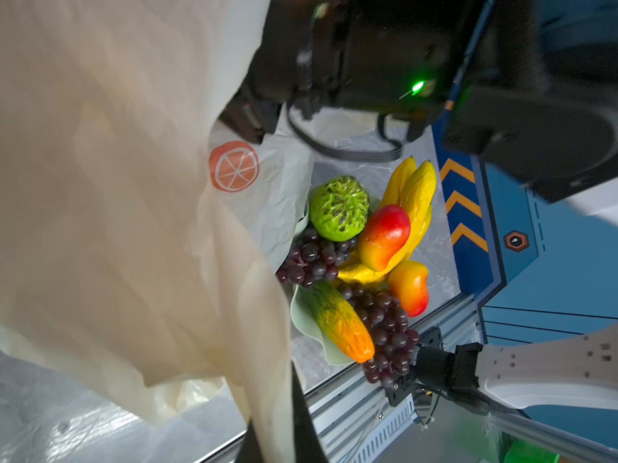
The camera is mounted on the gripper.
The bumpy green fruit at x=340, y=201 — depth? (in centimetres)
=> 28.1 cm from the camera.
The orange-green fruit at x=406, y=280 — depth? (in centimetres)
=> 34.7 cm from the camera.
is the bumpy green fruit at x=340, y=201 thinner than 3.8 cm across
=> no
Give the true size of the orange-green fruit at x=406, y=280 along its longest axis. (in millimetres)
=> 72 mm, roughly.
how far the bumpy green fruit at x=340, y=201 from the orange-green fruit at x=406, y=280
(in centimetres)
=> The distance is about 15.5 cm.
